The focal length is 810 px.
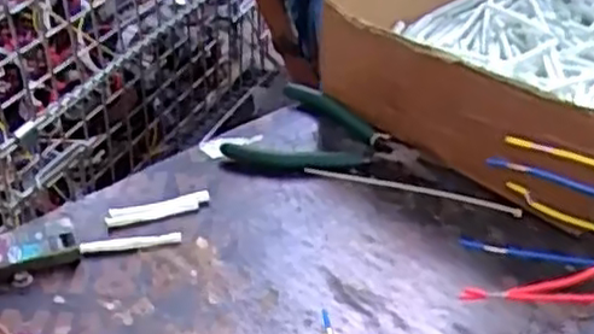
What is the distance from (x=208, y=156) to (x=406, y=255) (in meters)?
0.16

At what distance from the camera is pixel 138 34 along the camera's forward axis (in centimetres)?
124.1

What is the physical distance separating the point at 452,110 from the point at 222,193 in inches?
6.52

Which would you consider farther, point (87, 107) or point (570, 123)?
point (87, 107)

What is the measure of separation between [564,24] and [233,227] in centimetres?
36.1

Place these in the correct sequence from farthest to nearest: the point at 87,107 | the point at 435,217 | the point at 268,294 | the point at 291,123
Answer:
1. the point at 87,107
2. the point at 291,123
3. the point at 435,217
4. the point at 268,294

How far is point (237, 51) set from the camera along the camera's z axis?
1.59 meters

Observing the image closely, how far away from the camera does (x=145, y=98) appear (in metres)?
1.28

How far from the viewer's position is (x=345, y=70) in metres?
0.62

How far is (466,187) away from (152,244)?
0.699 feet

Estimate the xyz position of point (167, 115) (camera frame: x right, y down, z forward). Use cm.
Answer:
(-21.9, -8.7, 136.1)

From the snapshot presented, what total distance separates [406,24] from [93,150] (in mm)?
612

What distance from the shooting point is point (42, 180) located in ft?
3.46

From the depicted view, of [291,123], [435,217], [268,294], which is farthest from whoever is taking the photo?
[291,123]

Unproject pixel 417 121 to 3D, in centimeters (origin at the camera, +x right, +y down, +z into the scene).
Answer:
(8.6, -3.3, 58.4)

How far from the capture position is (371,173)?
0.57 m

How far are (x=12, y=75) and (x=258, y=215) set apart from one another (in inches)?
33.35

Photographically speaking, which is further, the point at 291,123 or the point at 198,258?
the point at 291,123

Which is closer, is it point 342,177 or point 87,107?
point 342,177

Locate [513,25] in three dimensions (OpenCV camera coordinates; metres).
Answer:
(0.184, -0.120, 0.697)

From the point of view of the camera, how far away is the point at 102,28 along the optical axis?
1.23m

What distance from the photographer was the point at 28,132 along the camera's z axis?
974mm

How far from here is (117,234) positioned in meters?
0.52
